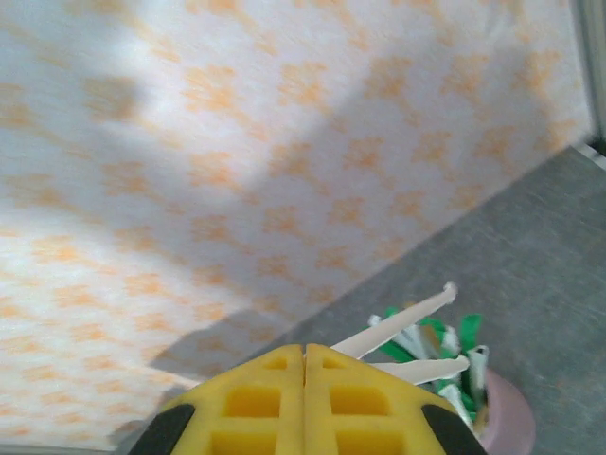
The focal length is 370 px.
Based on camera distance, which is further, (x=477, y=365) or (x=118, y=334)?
(x=118, y=334)

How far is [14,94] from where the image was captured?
1.082 feet

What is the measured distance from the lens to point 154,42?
32.7cm

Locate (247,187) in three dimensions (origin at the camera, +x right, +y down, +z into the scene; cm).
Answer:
(-7.3, -4.6, 46.0)

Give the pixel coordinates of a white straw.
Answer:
[398,327]

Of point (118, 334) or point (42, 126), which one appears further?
point (118, 334)

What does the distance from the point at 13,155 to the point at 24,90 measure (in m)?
0.075

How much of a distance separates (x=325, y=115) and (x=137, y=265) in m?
0.323

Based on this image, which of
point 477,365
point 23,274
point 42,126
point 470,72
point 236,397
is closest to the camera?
point 236,397

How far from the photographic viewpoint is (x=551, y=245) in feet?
1.595

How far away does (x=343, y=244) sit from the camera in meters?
0.572

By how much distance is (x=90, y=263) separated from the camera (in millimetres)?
485

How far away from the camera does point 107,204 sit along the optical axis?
0.429 meters

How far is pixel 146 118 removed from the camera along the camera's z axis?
37.2 cm

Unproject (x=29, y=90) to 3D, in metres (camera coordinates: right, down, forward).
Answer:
(-0.249, -0.120, 0.330)

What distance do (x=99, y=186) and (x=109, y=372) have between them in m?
0.420

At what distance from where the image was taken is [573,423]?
392 mm

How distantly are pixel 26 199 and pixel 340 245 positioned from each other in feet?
1.317
